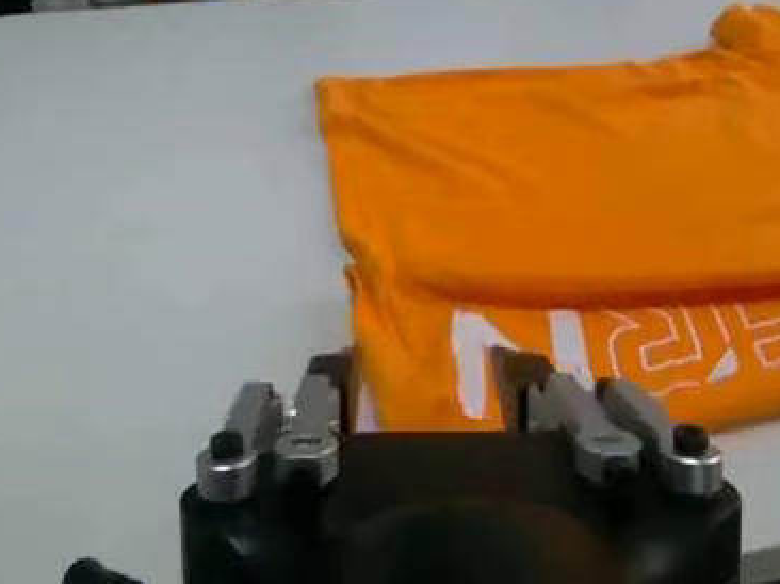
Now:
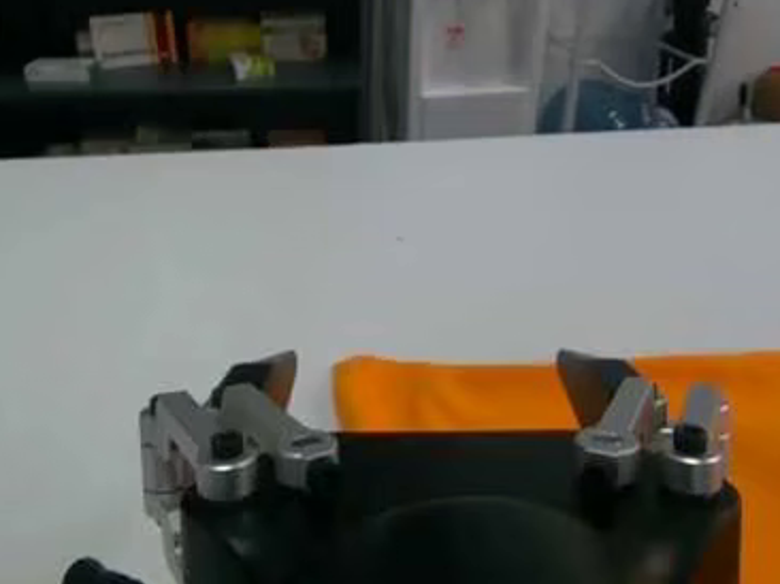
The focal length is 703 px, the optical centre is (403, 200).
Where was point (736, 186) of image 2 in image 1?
[583, 2]
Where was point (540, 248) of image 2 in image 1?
[444, 35]
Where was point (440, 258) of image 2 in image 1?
[380, 42]
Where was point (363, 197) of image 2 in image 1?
[330, 18]
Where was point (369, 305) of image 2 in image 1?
[335, 63]
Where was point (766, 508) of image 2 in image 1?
[548, 121]
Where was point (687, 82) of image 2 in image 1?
out of view
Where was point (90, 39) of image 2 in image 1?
out of view
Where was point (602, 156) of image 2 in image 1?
out of view
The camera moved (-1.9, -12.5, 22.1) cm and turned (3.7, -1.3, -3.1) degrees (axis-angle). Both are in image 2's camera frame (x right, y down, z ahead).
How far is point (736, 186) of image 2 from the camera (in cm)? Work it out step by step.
In image 1: (583, 2)
Lens distortion: small
Corrected for the turn = (583, 2) rotated by (-3.7, 1.3, 3.1) degrees = (606, 59)
Disparity in x = 606 - 736 = -130 px
Pixels from centre = 606 - 403 = 203 px
Depth = (focal length · move right - pixels from centre · move ahead) / disparity = (703 · (-1.9) - 203 · 22.1) / (-130) = (-1335.7 - 4486.3) / (-130) = -5822 / (-130) = 44.8 cm
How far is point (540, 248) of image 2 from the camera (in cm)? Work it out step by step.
In image 1: (444, 35)
Lens distortion: small
Corrected for the turn = (444, 35) rotated by (-3.7, 1.3, 3.1) degrees = (467, 85)
Disparity in y = 85 - 248 = -163 px
Pixels from centre = 85 - 200 = -115 px
Depth = (focal length · move down - pixels from centre · move ahead) / disparity = (703 · (-12.5) - (-115) · 22.1) / (-163) = (-8787.5 - (-2541.5)) / (-163) = -6246 / (-163) = 38.3 cm
